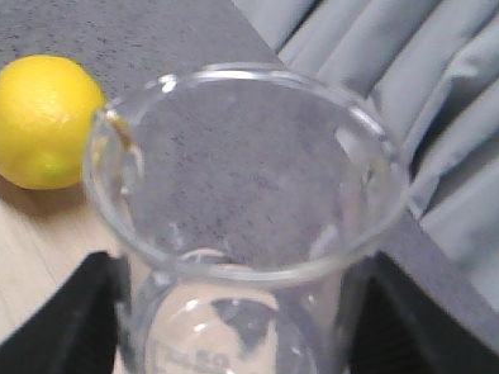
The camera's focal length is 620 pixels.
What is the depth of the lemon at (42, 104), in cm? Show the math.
Physical size ≈ 7.1 cm
Edge pixels: (17, 184), (57, 57)
Size in pixels = √((57 - 17)² + (184 - 57)²) = 133 px
Distance = focal length · physical size / size in pixels = 620 · 7.1 / 133 = 33.1 cm
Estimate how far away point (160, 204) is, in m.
0.12
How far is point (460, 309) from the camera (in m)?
0.53
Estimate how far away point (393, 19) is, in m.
0.58
